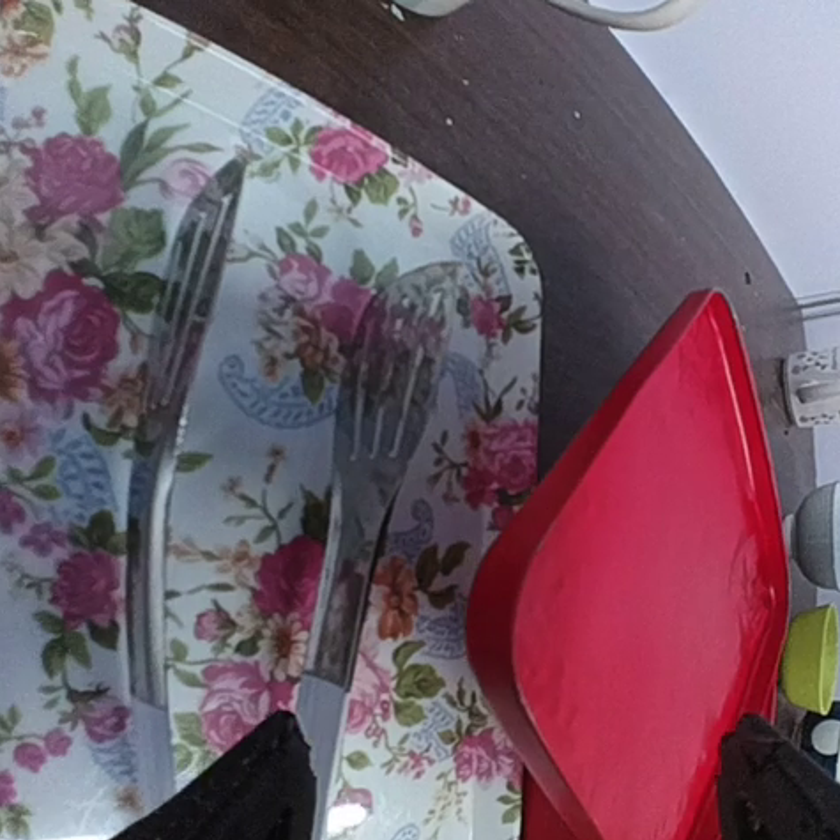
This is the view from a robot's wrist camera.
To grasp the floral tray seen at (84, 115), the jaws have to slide left.
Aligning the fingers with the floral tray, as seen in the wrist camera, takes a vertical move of 5 inches up.
